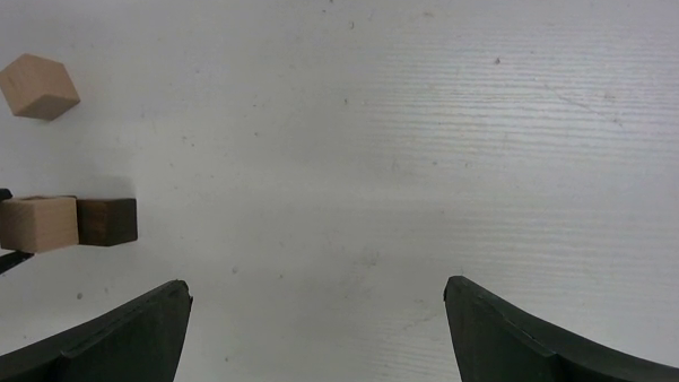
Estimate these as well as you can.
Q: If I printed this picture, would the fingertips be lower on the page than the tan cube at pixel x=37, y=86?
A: Yes.
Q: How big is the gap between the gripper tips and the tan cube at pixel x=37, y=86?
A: Approximately 24.8 centimetres.
